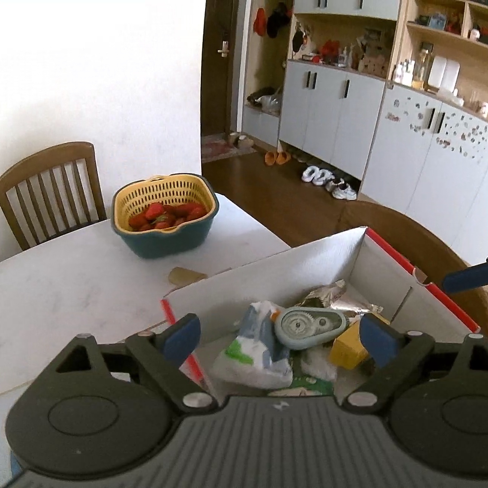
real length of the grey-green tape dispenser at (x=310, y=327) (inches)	3.1
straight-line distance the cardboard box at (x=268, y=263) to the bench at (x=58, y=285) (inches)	14.2
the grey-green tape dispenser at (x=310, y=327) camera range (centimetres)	30.3
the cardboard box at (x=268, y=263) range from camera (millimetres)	306
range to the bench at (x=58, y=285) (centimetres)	35.0
